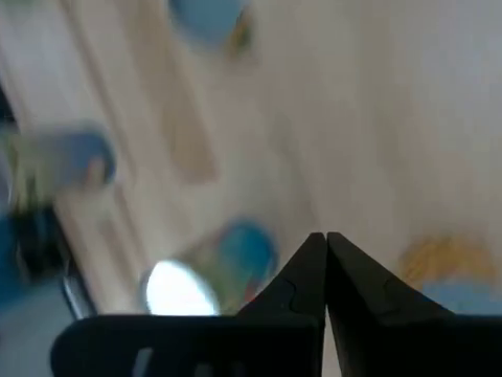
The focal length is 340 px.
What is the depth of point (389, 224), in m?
0.217
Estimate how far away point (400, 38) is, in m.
0.191
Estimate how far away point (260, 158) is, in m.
0.288
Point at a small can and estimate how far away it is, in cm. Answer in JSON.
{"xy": [15, 168], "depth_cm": 25.9}
